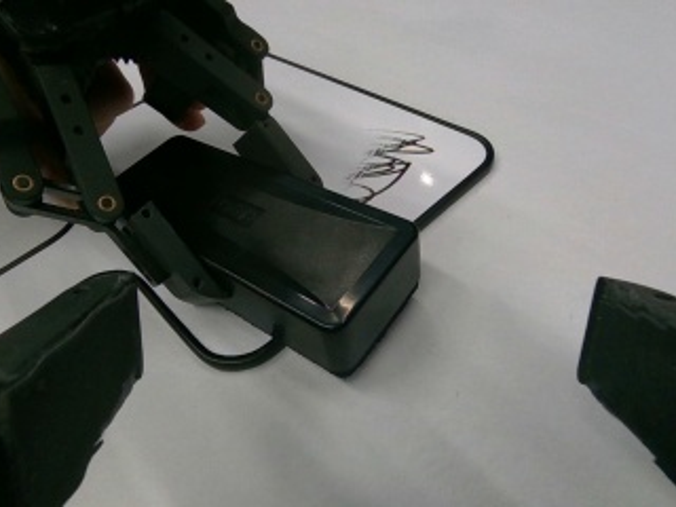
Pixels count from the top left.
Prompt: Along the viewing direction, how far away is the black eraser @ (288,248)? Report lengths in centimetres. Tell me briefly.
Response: The camera is separated from the black eraser @ (288,248) by 14.9 cm.

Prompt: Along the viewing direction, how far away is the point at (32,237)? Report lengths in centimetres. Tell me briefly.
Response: The camera is separated from the point at (32,237) by 21.4 cm.

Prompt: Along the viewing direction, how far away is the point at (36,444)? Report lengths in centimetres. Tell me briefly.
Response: The camera is separated from the point at (36,444) by 5.8 cm.

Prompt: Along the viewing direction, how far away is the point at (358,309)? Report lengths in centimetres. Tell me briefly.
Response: The camera is separated from the point at (358,309) by 13.3 cm.

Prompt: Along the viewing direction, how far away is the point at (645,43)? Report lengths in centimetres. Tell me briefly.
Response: The camera is separated from the point at (645,43) by 27.0 cm.

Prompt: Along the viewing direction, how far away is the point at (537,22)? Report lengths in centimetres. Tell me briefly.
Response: The camera is separated from the point at (537,22) by 30.5 cm.

